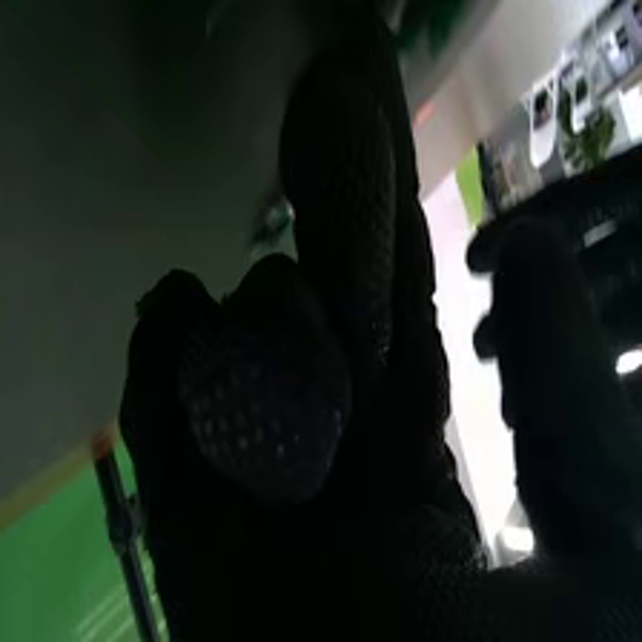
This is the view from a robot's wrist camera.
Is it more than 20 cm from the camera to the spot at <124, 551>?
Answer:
yes
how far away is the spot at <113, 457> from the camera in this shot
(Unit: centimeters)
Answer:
approx. 38 cm
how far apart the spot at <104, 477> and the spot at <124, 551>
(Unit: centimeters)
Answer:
approx. 5 cm
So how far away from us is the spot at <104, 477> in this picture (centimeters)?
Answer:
approx. 38 cm
